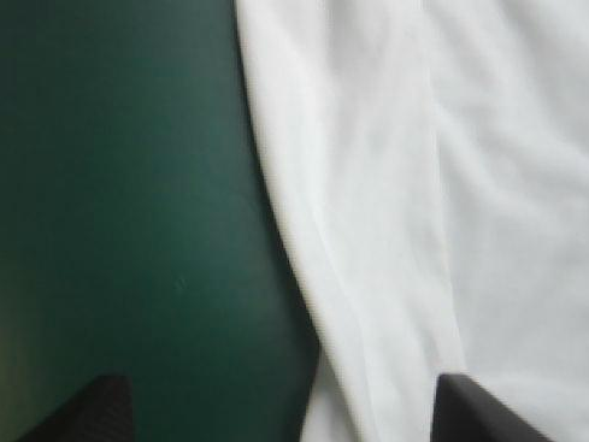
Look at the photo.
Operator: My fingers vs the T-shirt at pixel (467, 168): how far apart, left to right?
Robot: Right 8.3 centimetres.
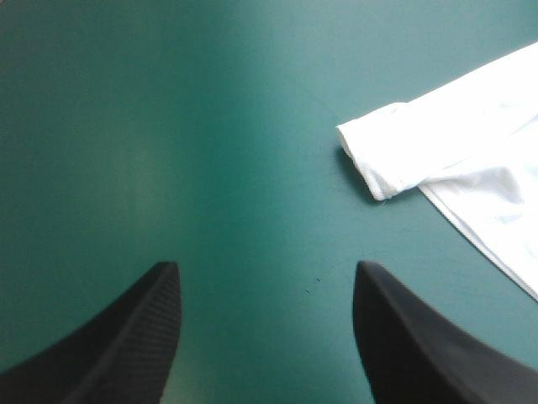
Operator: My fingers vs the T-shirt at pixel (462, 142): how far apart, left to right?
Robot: Right 18.4 centimetres.
